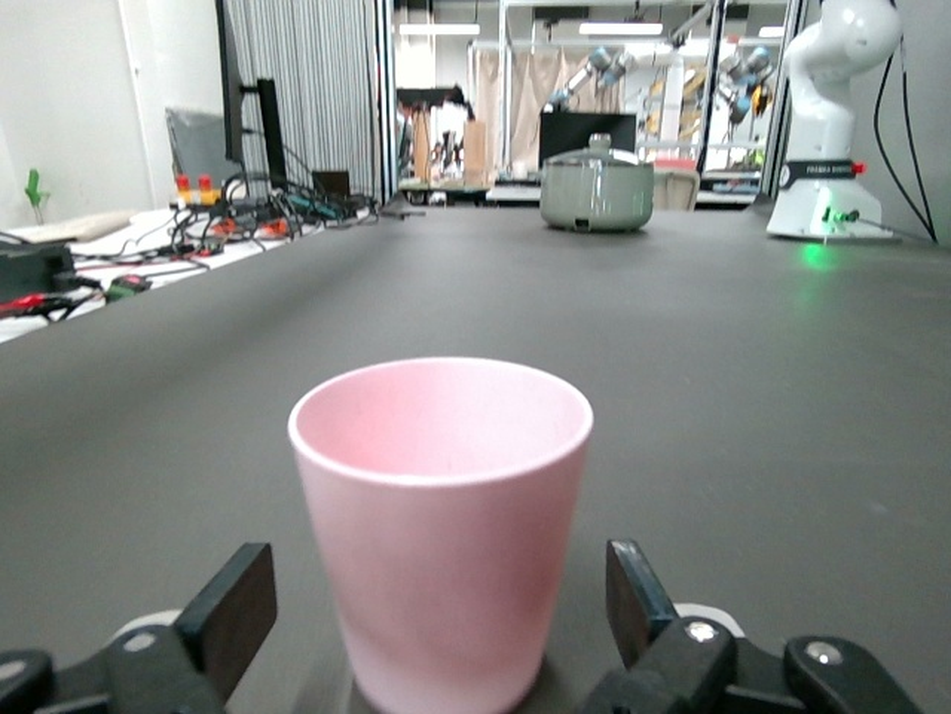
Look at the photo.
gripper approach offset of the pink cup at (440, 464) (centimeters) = 1.8
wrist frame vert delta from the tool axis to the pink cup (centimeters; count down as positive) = -2.9
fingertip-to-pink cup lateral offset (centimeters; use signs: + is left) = 0.2
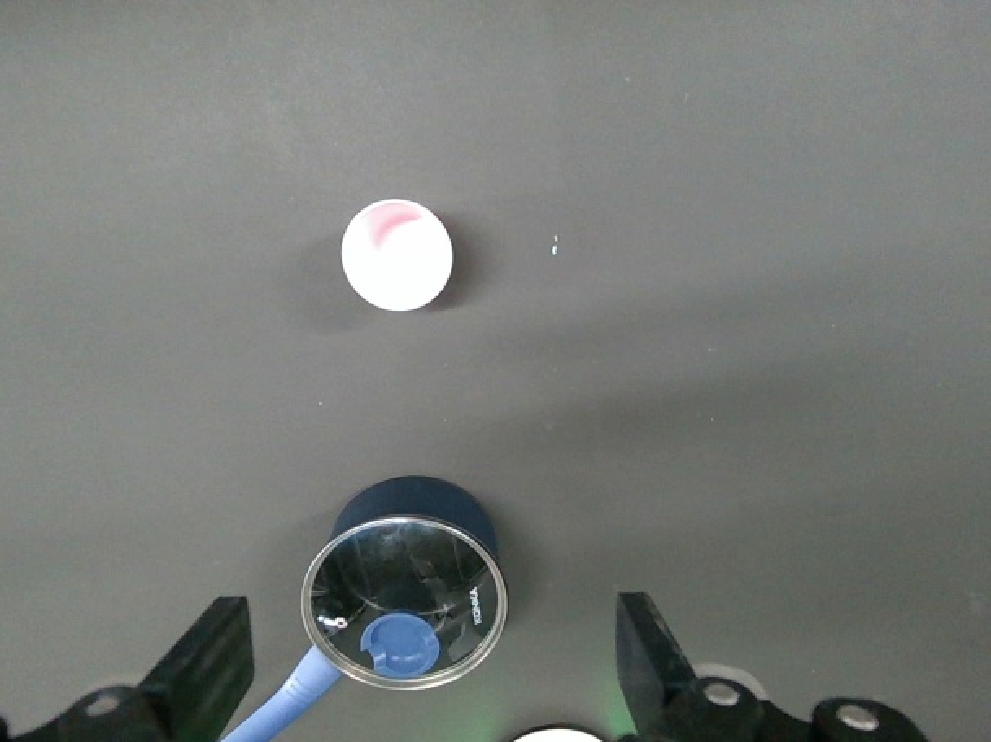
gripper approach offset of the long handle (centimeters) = 36.0
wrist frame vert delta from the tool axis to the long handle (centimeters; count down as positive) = 20.9
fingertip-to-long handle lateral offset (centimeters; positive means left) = 12.8
